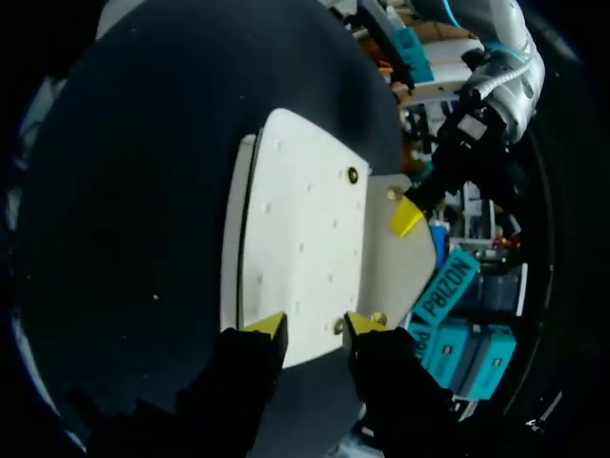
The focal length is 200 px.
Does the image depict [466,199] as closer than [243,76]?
No

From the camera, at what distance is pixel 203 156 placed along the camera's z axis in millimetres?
139

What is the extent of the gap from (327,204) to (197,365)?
0.618 feet

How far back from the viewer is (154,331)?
0.358 ft

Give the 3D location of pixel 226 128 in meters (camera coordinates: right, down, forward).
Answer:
(-0.079, -0.098, 0.151)

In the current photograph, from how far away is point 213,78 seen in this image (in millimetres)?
129

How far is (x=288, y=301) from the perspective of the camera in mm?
143

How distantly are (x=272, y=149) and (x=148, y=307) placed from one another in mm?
149

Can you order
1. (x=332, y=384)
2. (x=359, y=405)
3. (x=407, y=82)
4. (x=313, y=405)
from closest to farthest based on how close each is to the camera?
1. (x=313, y=405)
2. (x=332, y=384)
3. (x=359, y=405)
4. (x=407, y=82)

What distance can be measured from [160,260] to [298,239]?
108 mm

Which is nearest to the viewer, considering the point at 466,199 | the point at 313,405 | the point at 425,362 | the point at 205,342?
the point at 205,342

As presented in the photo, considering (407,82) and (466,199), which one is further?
(466,199)

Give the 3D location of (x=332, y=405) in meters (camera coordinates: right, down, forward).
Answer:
(0.038, 0.357, 0.321)

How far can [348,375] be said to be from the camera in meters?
0.357

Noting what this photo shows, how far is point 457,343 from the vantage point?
0.654 m

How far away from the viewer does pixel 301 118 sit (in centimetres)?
14.0

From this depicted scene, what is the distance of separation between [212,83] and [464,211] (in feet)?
9.069

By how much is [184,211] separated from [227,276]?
2.56 inches

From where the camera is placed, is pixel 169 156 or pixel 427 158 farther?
pixel 427 158

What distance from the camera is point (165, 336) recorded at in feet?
0.379

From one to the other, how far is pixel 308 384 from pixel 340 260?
222 millimetres

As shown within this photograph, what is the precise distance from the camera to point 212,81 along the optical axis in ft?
0.422

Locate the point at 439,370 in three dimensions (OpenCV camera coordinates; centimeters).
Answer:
(60.6, 64.4, 67.6)
